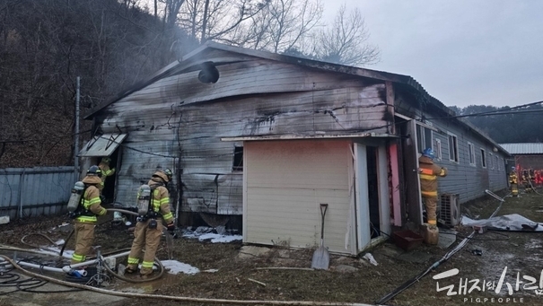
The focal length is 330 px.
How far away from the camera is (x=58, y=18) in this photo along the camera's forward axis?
17.0 meters

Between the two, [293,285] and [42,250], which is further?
[42,250]

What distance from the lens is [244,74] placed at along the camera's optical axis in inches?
356

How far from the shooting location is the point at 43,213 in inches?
423

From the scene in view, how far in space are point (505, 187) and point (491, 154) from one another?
25.9 feet

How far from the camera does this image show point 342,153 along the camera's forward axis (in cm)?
663

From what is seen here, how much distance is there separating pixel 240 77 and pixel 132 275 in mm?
5721

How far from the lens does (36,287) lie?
4.84 metres

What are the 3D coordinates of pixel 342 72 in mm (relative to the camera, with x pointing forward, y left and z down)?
(7545, -1634, -1867)

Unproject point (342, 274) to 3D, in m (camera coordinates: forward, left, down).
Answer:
(5.57, -1.20, 2.04)

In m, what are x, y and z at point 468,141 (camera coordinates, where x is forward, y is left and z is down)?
(15.19, -9.03, -0.54)

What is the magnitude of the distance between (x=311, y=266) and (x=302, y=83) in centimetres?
441

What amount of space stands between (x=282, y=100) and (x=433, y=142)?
17.3 feet

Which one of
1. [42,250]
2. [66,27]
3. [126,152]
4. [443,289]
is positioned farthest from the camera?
[66,27]

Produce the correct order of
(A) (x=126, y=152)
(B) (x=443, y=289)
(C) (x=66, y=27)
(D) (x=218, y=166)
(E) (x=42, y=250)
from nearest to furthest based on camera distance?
(B) (x=443, y=289) < (E) (x=42, y=250) < (D) (x=218, y=166) < (A) (x=126, y=152) < (C) (x=66, y=27)

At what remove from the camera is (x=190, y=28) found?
2009 centimetres

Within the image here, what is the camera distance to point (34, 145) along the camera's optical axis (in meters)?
14.5

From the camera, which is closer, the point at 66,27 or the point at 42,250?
the point at 42,250

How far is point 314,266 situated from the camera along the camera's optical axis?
587 centimetres

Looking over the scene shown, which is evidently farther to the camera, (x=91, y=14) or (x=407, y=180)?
(x=91, y=14)

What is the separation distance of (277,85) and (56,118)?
14744 mm

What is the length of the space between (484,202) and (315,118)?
13270mm

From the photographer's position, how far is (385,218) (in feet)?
25.1
